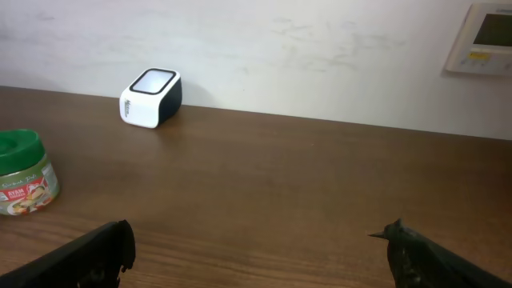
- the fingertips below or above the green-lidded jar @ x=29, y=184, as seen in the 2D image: below
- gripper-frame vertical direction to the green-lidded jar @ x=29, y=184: down
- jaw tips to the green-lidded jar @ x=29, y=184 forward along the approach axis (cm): 17.5
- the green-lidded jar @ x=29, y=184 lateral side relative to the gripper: left
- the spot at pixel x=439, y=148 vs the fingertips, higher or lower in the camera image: higher
